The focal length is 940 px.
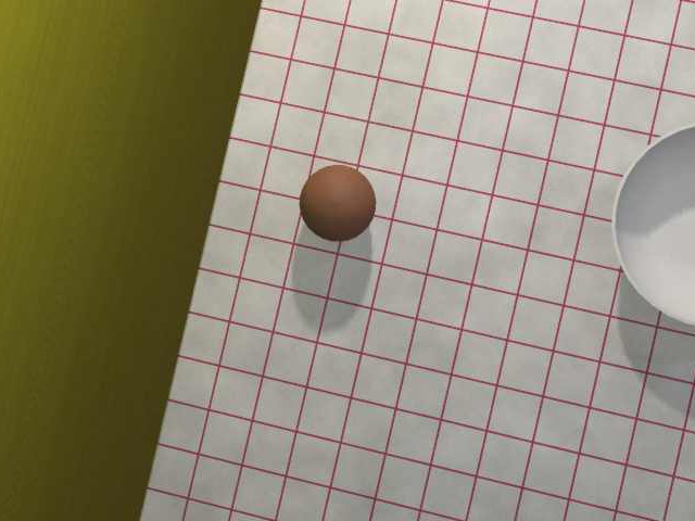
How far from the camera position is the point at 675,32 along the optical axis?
2.750 ft

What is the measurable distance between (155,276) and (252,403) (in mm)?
597

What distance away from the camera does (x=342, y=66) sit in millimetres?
856

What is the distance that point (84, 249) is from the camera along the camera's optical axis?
1.074 meters

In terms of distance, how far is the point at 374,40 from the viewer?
2.806 ft

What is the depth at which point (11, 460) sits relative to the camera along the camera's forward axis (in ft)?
3.284

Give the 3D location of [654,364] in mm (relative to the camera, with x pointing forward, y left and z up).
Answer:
(826, -267, -90)

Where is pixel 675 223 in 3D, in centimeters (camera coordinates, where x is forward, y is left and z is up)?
(82.7, -28.6, 3.3)

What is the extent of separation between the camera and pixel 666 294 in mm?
805

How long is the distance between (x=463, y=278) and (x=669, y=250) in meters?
0.180

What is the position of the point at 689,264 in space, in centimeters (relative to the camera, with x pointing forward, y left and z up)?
(82.4, -29.7, -0.3)

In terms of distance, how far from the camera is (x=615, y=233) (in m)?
0.785

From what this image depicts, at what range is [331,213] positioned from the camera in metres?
0.786

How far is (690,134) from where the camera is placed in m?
0.795
